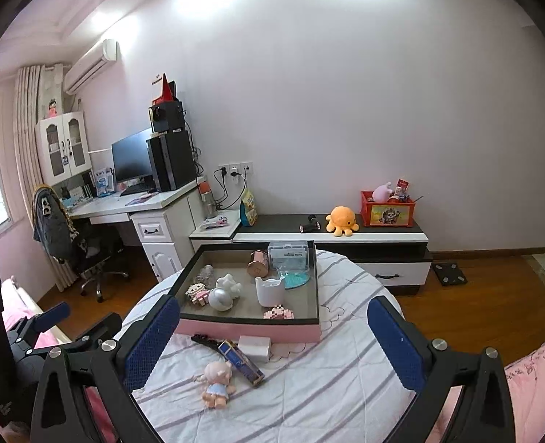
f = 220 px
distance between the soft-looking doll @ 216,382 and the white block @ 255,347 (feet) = 0.3
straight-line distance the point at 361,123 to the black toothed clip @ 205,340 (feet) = 4.6
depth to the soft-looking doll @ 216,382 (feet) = 0.8
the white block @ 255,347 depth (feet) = 1.0
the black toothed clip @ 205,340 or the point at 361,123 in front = black toothed clip @ 205,340
